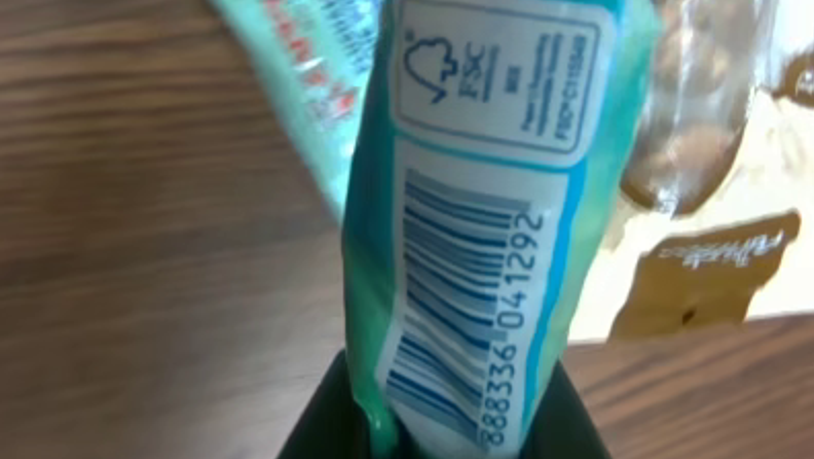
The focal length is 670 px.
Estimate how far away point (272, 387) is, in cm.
25.5
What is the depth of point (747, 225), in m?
0.265
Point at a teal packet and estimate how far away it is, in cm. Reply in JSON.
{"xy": [516, 38], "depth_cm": 5.4}
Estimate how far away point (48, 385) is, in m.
0.235
